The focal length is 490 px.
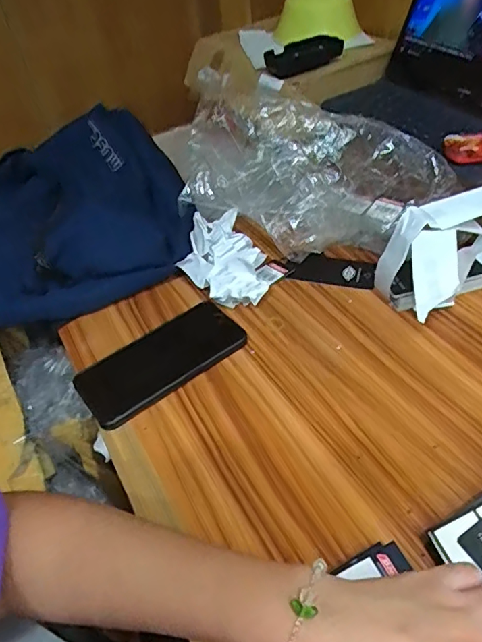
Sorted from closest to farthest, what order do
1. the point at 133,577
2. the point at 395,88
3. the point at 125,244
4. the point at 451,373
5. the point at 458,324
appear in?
1. the point at 133,577
2. the point at 451,373
3. the point at 458,324
4. the point at 125,244
5. the point at 395,88

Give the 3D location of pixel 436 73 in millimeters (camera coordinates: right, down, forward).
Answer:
(254, -321, 631)

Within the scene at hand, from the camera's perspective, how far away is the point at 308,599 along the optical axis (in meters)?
0.246

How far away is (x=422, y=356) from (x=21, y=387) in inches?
16.24

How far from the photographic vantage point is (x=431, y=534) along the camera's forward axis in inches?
13.67

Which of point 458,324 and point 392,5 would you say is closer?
point 458,324

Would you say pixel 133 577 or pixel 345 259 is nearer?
pixel 133 577

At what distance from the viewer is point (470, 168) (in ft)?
1.725

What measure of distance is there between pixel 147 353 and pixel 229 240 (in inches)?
6.94

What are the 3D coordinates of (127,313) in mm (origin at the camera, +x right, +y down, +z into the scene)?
(-132, -9, 570)

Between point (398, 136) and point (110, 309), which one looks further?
point (110, 309)

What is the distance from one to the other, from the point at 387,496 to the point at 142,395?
0.233 meters

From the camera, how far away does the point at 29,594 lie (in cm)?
28.0

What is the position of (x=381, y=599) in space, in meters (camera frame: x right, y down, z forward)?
(0.074, 0.146, 0.254)

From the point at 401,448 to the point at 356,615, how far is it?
0.630 feet

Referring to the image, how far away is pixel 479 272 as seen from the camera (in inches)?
21.06

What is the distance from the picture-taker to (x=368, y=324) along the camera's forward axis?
0.522m

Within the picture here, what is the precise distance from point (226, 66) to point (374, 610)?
75.4 cm

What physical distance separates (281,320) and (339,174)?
0.541 feet

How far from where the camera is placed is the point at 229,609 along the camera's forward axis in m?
0.257

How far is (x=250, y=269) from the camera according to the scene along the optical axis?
56.2cm

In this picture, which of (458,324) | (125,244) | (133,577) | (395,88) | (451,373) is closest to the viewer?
(133,577)

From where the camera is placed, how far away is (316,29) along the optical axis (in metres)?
0.750
